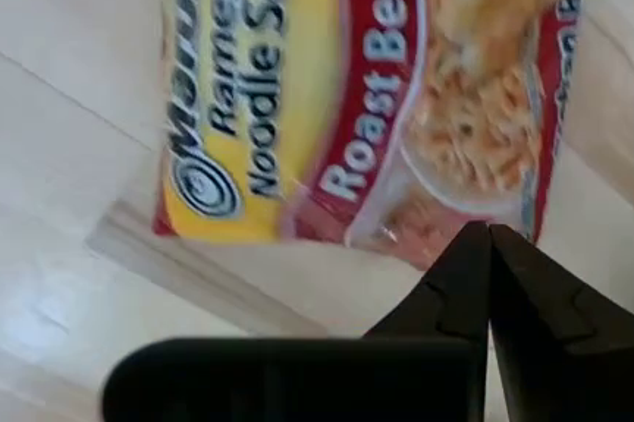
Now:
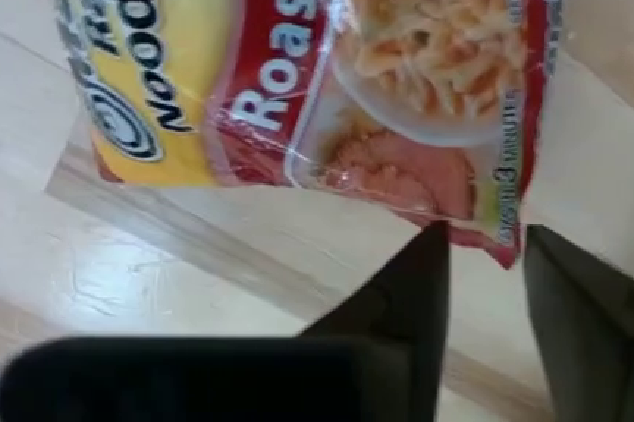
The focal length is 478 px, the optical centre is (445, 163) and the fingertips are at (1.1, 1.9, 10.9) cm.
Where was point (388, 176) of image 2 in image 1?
[432, 239]
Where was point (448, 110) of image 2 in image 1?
[483, 186]
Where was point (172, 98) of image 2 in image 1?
[271, 171]
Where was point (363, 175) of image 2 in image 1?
[413, 237]
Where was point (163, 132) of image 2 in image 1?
[250, 196]
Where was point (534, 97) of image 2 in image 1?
[545, 176]
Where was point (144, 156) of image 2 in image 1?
[218, 215]
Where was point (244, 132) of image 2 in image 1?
[326, 199]
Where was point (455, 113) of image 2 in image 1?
[488, 188]
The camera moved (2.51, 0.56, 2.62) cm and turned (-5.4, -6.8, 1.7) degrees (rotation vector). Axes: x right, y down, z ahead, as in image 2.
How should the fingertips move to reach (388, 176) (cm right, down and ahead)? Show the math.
Same point in image 1: (432, 239)
Lens distortion: small
Corrected for the turn = (432, 239) rotated by (5.4, 6.8, -1.7) degrees = (490, 193)
Disparity in x = 490 − 388 = 102 px
Pixels from centre = 490 − 445 = 45 px
Depth = (focal length × move right − pixels from centre × move ahead) ÷ disparity = (478 × 2.51 − 45 × 2.62) ÷ 102 = (1199.78 − 117.9) ÷ 102 = 1081.88 ÷ 102 = 10.6 cm
Right of the camera = (x − centre x) × depth ÷ focal length = (388 − 445) × 10.6 ÷ 478 = -1.3 cm
Down from the camera = (y − centre y) × depth ÷ focal length = (176 − 163) × 10.6 ÷ 478 = 0.3 cm
Offset = (right, down, depth) − fingertips = (-1.3, 0.3, 10.6) − (1.1, 1.9, 10.9) = (-2.4, -1.6, -0.3) cm
Between the fingers? maybe
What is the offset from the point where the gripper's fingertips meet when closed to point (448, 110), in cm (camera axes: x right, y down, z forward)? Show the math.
Same point in image 1: (483, 186)
Lens distortion: small
Corrected for the turn = (483, 186) rotated by (5.4, 6.8, -1.7) degrees = (541, 139)
Disparity in x = 541 − 448 = 93 px
Pixels from centre = 541 − 445 = 96 px
Depth = (focal length × move right − pixels from centre × move ahead) ÷ disparity = (478 × 2.51 − 96 × 2.62) ÷ 93 = (1199.78 − 251.52) ÷ 93 = 948.26 ÷ 93 = 10.2 cm
Right of the camera = (x − centre x) × depth ÷ focal length = (448 − 445) × 10.2 ÷ 478 = 0.1 cm
Down from the camera = (y − centre y) × depth ÷ focal length = (110 − 163) × 10.2 ÷ 478 = -1.1 cm
Offset = (right, down, depth) − fingertips = (0.1, -1.1, 10.2) − (1.1, 1.9, 10.9) = (-1.0, -3.0, -0.7) cm
Between the fingers? no
